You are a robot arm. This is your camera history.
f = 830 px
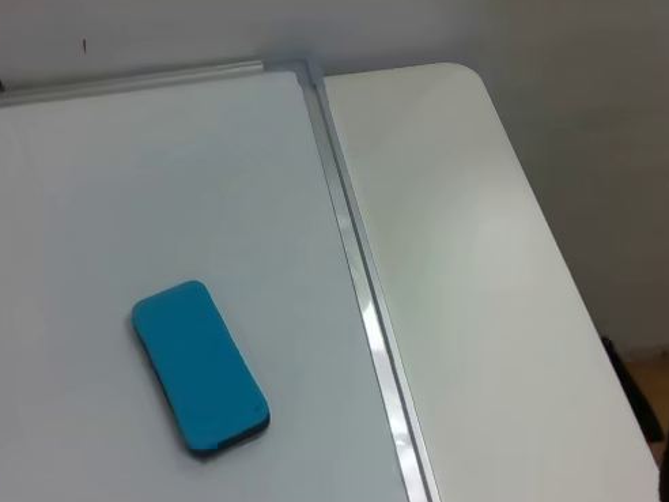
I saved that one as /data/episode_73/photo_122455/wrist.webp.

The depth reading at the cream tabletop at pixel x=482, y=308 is 550 millimeters.
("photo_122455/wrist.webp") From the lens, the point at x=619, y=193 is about 936 millimeters away.
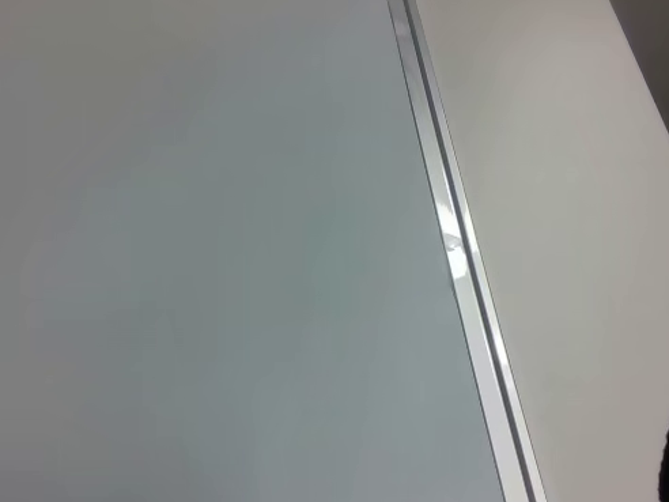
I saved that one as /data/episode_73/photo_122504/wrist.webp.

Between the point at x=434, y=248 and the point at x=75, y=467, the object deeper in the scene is the point at x=434, y=248.
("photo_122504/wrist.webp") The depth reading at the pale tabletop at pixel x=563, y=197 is 475 millimeters.
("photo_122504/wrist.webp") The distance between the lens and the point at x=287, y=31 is 553 millimeters.
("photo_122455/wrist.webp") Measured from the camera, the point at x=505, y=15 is 687 millimeters away.
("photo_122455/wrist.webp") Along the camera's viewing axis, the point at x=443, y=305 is 551 millimeters out.
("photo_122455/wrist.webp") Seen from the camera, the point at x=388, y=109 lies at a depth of 670 millimeters.
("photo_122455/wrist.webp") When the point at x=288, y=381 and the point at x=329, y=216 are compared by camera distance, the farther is the point at x=329, y=216.
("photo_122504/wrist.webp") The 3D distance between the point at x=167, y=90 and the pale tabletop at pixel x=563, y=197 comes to 248 millimeters.
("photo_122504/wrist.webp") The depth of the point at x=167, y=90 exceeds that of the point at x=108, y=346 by 104 millimeters.
